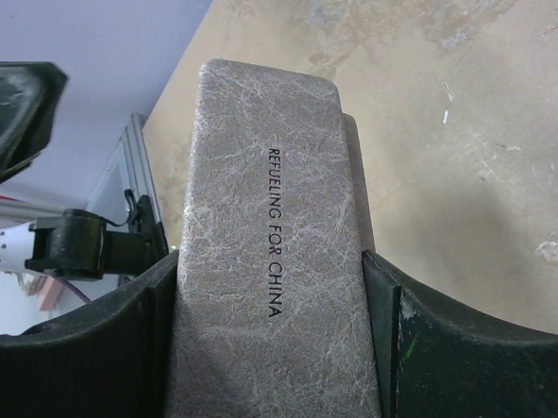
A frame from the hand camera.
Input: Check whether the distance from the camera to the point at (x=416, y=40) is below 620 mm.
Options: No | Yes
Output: Yes
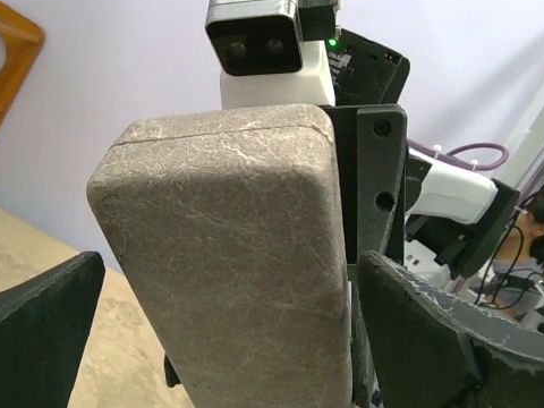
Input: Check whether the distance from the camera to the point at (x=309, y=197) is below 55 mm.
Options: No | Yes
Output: No
